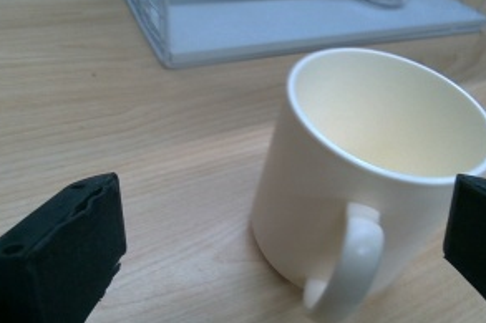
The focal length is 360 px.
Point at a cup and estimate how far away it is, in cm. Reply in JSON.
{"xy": [382, 130], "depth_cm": 18.9}
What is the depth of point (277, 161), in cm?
14.6
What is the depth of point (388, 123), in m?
0.186
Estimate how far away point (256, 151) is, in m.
0.243
